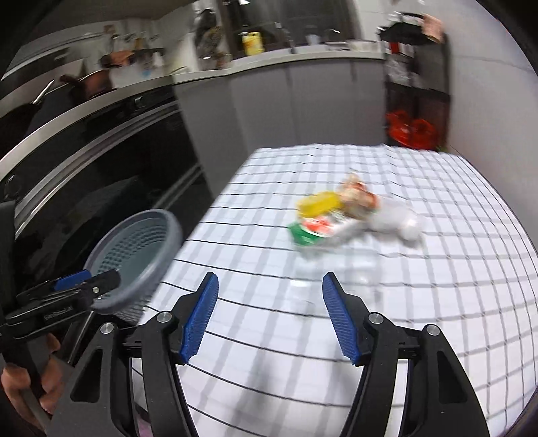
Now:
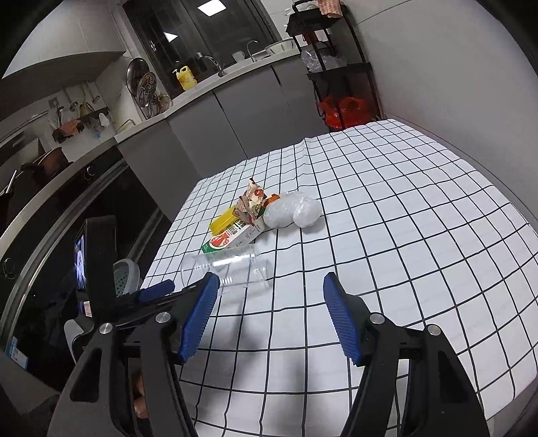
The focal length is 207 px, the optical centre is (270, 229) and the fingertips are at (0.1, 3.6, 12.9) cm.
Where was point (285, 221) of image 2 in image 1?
[391, 227]
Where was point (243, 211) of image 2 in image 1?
[360, 204]
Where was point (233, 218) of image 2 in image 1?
[333, 206]
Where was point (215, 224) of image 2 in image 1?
[311, 206]
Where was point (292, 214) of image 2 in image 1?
[399, 223]
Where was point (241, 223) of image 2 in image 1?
[344, 214]
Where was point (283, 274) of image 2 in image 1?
[388, 283]
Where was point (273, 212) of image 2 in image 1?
[383, 214]
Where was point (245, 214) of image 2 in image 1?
[361, 208]
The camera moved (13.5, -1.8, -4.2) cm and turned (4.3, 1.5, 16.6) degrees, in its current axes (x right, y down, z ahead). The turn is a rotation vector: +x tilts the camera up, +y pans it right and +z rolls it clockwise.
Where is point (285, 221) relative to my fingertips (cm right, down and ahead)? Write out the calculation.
Match in image 1: (391, 227)
Lens distortion: too large to triangulate
Depth by eye ≈ 30.2 cm
Right of the camera = (x - centre x) × depth / focal length = (285 - 270) × 30.2 / 207 = 2.2 cm
Down from the camera = (y - centre y) × depth / focal length = (221 - 229) × 30.2 / 207 = -1.2 cm
From the fingertips = (right, down, depth) - fingertips = (2.2, -1.2, 30.2) - (0.1, 3.6, 12.9) = (2.1, -4.8, 17.3) cm
If I closed now, would that point be between the fingertips? no
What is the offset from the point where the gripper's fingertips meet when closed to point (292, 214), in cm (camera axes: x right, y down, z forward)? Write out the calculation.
Match in image 1: (399, 223)
Lens distortion: too large to triangulate
Depth by eye ≈ 28.9 cm
Right of the camera = (x - centre x) × depth / focal length = (292 - 270) × 28.9 / 207 = 3.1 cm
Down from the camera = (y - centre y) × depth / focal length = (214 - 229) × 28.9 / 207 = -2.1 cm
From the fingertips = (right, down, depth) - fingertips = (3.1, -2.1, 28.9) - (0.1, 3.6, 12.9) = (3.0, -5.7, 16.0) cm
If I closed now, would that point be between the fingertips? no
